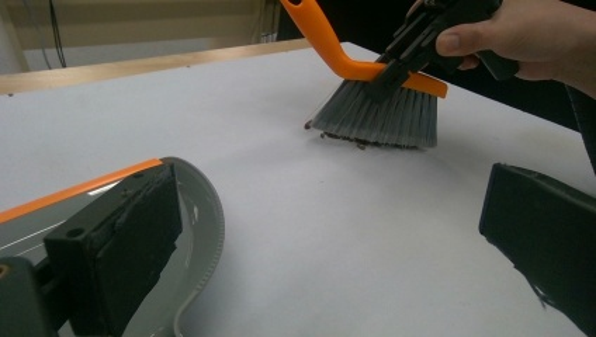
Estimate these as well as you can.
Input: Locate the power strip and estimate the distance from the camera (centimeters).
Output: The camera can't see the power strip from here.
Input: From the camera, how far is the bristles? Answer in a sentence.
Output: The bristles lies at roughly 31.7 cm from the camera.
